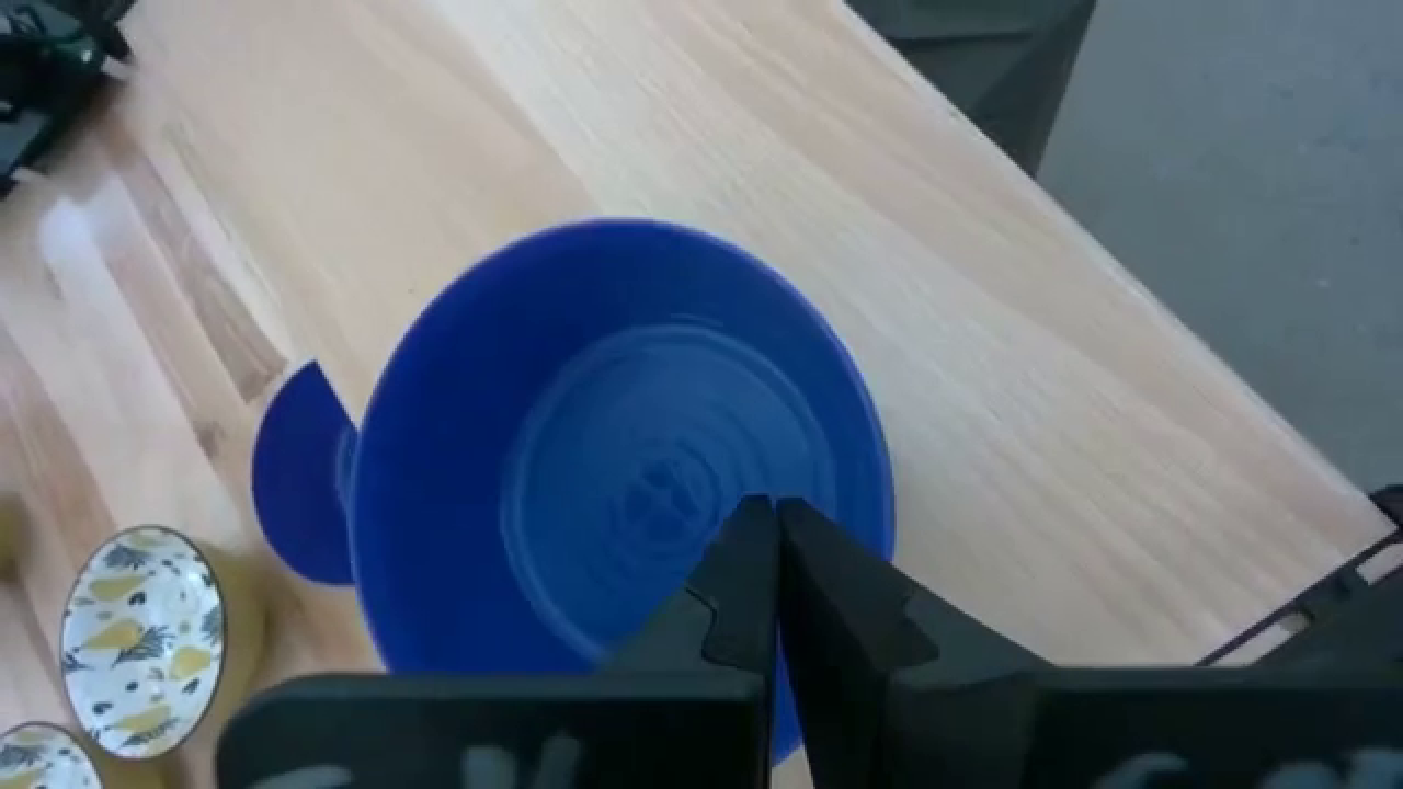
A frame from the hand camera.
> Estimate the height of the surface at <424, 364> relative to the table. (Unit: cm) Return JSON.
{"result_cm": 6.8}
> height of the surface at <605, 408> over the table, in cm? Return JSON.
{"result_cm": 4.2}
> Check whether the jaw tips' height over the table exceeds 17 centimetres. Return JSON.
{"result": false}
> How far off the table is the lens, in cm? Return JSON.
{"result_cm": 18.8}
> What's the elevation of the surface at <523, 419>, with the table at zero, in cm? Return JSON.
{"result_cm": 4.7}
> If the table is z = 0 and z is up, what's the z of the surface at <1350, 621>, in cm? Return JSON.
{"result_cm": 3.2}
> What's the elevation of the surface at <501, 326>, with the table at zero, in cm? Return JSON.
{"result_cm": 6.0}
